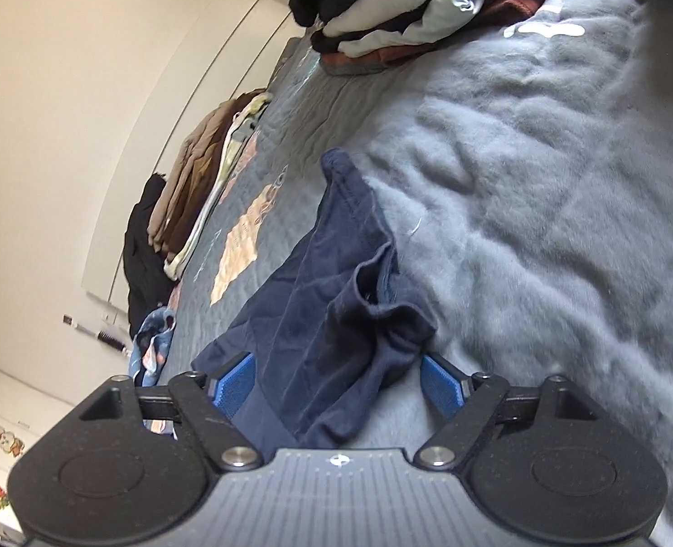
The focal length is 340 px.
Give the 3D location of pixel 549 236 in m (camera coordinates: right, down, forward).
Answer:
(0.079, -0.014, 0.107)

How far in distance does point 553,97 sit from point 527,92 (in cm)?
1.8

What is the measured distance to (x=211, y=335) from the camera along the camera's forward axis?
1.627 ft

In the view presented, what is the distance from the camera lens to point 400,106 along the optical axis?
0.805ft

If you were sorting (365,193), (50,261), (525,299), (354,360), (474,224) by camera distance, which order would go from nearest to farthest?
(525,299) < (474,224) < (354,360) < (365,193) < (50,261)

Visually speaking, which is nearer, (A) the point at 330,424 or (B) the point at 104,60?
(A) the point at 330,424

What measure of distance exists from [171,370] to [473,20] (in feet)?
2.763

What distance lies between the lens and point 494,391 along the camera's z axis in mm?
82

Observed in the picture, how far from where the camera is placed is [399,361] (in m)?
0.145

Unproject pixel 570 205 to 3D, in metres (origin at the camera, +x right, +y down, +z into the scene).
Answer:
(0.087, -0.025, 0.101)

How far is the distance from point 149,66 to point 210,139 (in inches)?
24.84

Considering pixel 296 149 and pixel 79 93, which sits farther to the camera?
pixel 79 93

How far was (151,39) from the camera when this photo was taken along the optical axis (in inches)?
43.51

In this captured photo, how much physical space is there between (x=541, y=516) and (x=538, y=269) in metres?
0.091

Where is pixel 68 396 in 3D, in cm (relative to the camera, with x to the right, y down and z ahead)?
(-203.1, 92.4, 182.4)

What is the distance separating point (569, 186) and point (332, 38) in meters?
0.442

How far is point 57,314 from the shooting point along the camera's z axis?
5.126 ft

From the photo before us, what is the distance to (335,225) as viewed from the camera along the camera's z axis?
22.4 cm

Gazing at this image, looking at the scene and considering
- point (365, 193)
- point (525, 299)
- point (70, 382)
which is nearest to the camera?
point (525, 299)

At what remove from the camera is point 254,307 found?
316 mm

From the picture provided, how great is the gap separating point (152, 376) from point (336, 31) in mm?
984

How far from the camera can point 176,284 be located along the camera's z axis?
1.180 m

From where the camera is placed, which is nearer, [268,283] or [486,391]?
[486,391]
